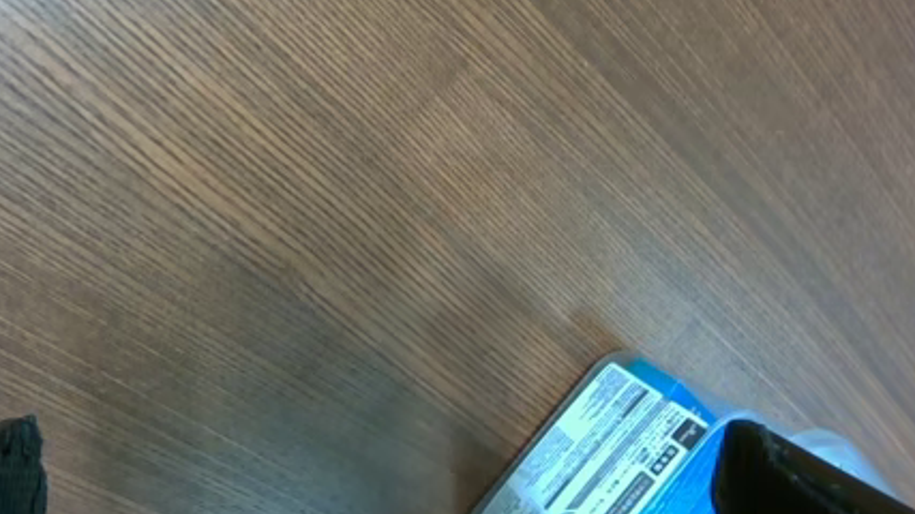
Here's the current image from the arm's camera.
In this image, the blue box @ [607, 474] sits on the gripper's right.
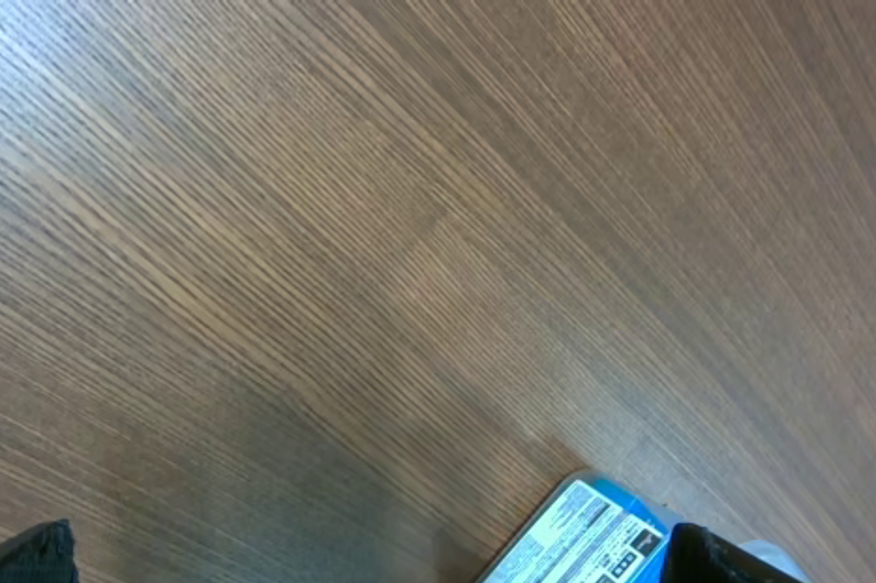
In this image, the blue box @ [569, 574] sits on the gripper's right.
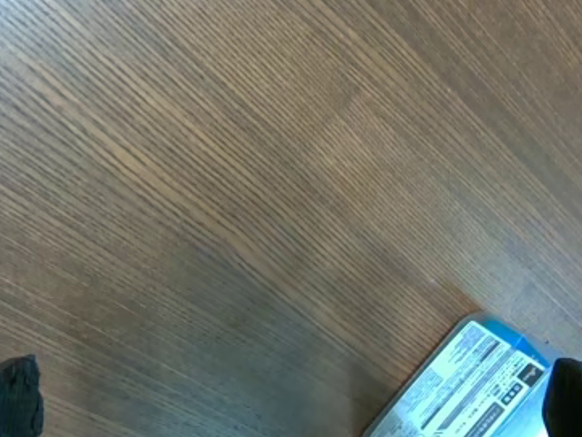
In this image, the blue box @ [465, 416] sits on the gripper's right.
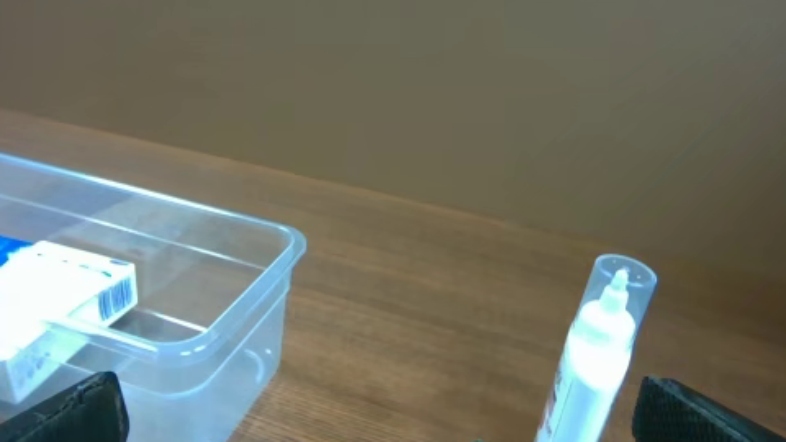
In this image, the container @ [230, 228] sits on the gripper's left.
